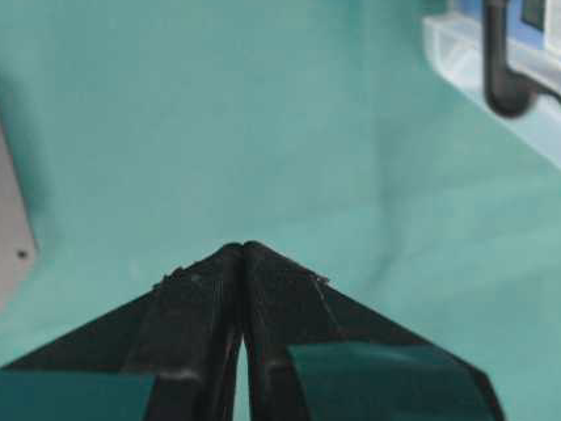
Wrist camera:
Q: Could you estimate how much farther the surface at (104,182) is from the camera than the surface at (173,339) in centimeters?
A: 30.6
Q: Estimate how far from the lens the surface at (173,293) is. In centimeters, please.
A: 12.8
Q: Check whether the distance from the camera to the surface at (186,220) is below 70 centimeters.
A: yep
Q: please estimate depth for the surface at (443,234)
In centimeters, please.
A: 47.2
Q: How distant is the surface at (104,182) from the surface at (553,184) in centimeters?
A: 24.7
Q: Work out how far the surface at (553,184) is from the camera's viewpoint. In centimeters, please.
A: 47.3
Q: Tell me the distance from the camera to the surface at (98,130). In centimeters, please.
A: 40.2
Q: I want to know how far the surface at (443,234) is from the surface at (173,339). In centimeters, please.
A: 37.9
